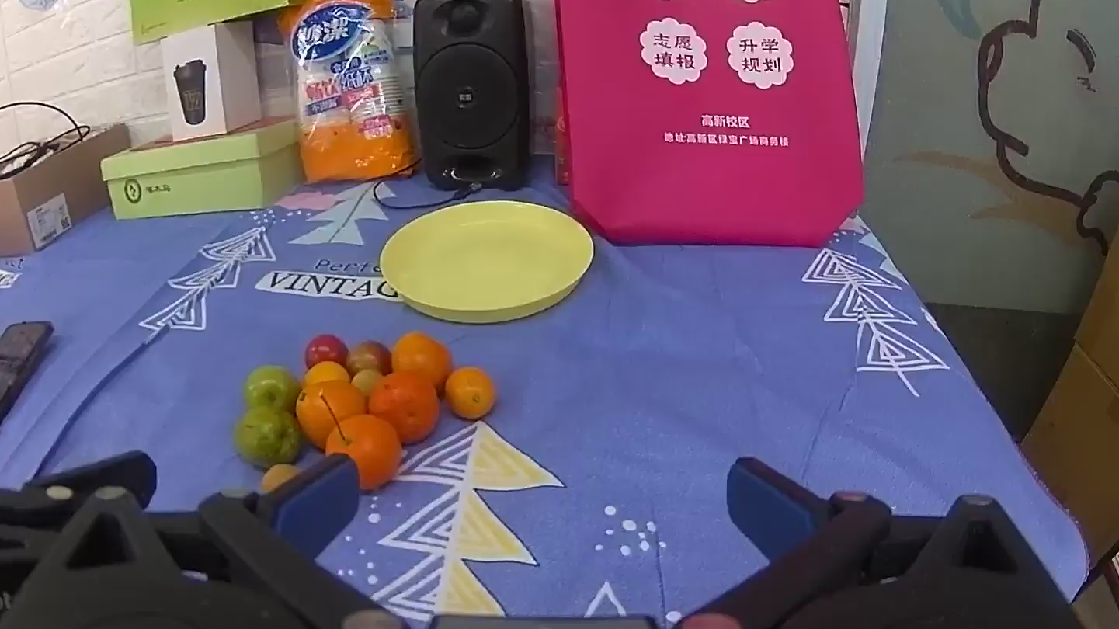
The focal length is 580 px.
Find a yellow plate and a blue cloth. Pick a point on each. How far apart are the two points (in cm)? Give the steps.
Yellow plate: pixel (502, 260), depth ≈ 51.8 cm
Blue cloth: pixel (583, 502), depth ≈ 28.7 cm
Difference in the image plane ≈ 15.7 cm
Depth difference = 51.8 - 28.7 = 23.1 cm
Straight-line distance = sqrt(difference in the image plane^2 + depth difference^2) = sqrt(15.7^2 + 23.1^2) = 27.9 cm
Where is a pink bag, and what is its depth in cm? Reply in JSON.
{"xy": [704, 53], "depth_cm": 51.9}
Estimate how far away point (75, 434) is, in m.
0.322
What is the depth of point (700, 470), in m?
0.302
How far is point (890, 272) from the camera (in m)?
0.496
